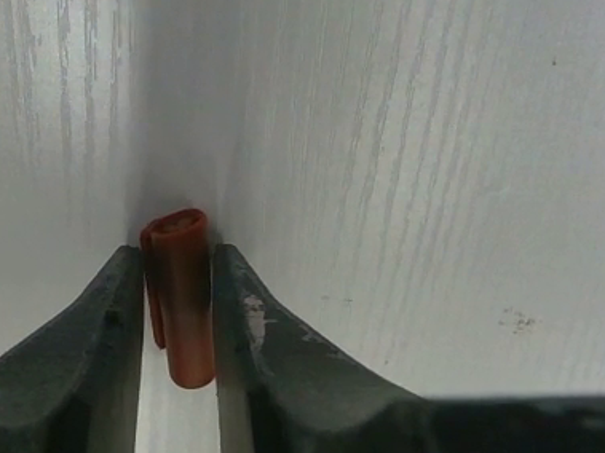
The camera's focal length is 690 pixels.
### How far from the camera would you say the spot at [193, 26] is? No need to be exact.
13 cm.

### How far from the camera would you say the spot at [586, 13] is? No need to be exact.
13 cm.

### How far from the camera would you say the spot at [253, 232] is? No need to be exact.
15 cm.

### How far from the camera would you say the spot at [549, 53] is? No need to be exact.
14 cm.

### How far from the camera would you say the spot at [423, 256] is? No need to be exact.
16 cm.

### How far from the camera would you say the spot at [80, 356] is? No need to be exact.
8 cm.

